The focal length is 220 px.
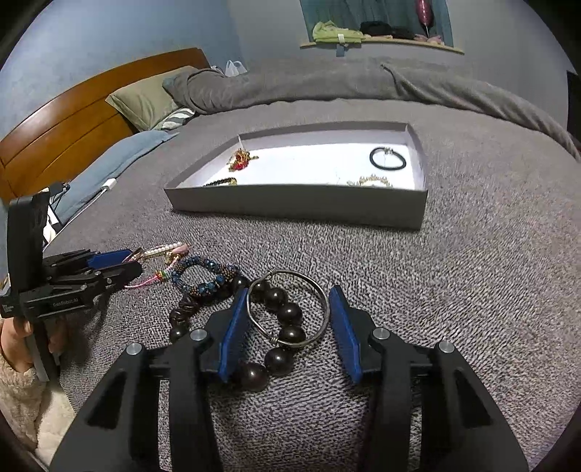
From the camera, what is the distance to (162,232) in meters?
0.239

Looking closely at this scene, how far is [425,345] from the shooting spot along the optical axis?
0.293 feet

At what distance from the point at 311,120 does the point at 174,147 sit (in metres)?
0.427

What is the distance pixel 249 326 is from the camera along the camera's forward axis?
0.410ft

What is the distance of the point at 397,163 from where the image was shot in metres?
0.236

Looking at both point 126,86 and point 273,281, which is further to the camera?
point 126,86

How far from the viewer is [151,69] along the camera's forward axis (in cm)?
94.6

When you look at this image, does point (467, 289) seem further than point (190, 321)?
No

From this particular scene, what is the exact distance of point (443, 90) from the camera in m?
0.439

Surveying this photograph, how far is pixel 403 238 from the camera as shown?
0.152 meters

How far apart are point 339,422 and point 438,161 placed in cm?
29.1

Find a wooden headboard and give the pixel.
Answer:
[73, 120]

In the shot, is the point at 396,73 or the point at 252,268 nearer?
the point at 252,268

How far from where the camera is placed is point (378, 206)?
15.7cm

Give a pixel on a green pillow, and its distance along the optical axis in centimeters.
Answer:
[149, 98], 85.2 centimeters

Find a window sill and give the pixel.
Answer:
(387, 40)

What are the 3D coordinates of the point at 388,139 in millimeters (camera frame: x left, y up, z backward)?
(-146, 142, -278)

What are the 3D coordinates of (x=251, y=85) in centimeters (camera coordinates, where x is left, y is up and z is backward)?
(15.4, 63.9, -77.2)

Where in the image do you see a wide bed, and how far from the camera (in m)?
(454, 254), 0.125 m

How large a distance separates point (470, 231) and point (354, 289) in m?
0.114

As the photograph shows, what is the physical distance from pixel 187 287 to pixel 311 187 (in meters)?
0.120
